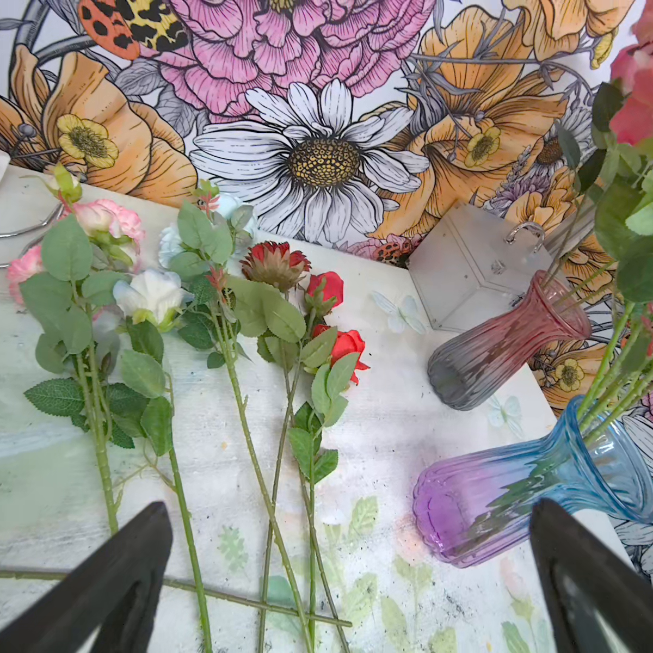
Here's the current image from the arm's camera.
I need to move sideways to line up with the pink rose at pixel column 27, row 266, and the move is 27.8 centimetres to the left.
